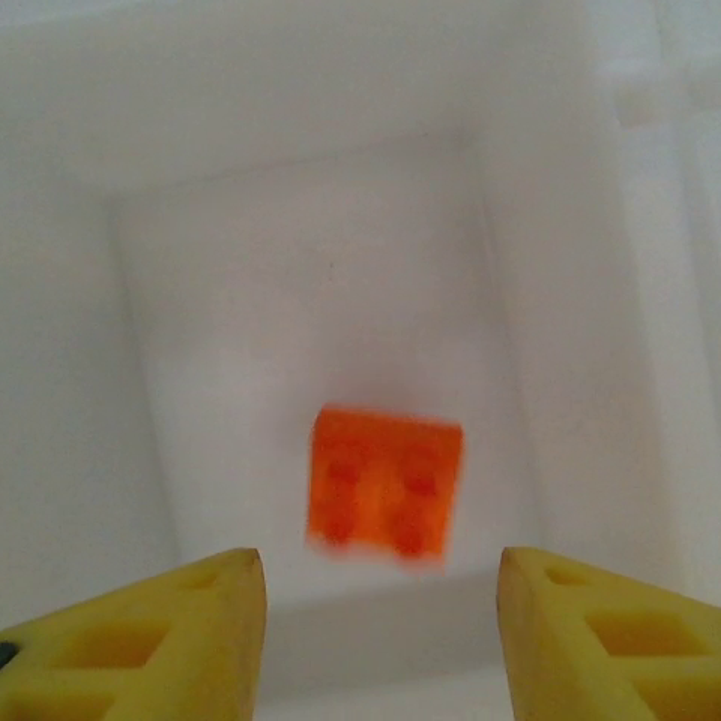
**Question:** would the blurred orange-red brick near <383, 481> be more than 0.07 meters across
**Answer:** No.

